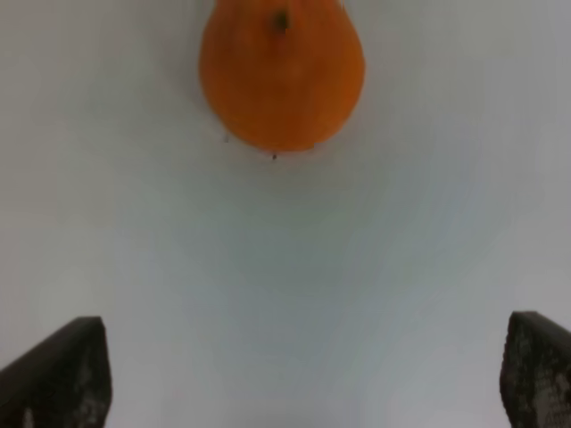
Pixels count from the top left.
Depth of the spot at pixel (240, 137) from the viewer?
[1] 15.4 centimetres
[2] 30.2 centimetres
2
How far into the scene is the spot at pixel (186, 158), counting from the camera?
[1] 31.3 centimetres
[2] 67.1 centimetres
1
What's the depth of the spot at pixel (285, 328) in this frame?
[1] 30.8 centimetres
[2] 4.1 centimetres
[3] 8.1 centimetres
[4] 15.8 centimetres
1
How much is the distance from the spot at pixel (478, 95) to the spot at pixel (483, 370)?
[1] 66.8 centimetres
[2] 15.8 centimetres
[3] 41.3 centimetres
[4] 25.6 centimetres
2
